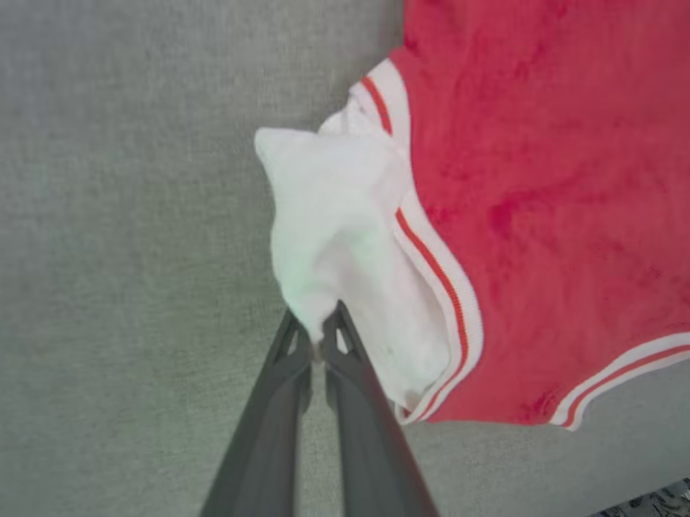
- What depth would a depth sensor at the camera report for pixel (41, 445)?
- It's about 15.9 cm away.
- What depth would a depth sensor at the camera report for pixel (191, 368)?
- It's about 16.7 cm away.
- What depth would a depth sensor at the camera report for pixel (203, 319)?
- It's about 16.2 cm away.
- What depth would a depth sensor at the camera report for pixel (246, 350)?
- It's about 17.1 cm away.
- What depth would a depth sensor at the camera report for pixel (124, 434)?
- It's about 16.6 cm away.
